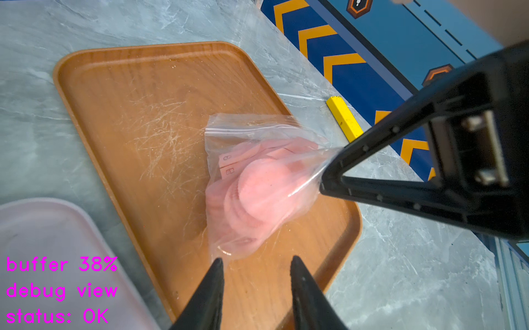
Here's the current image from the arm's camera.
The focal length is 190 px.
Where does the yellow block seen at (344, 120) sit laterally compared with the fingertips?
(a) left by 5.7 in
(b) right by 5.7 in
(b) right by 5.7 in

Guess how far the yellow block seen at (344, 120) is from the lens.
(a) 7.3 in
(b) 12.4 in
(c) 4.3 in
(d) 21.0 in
(b) 12.4 in

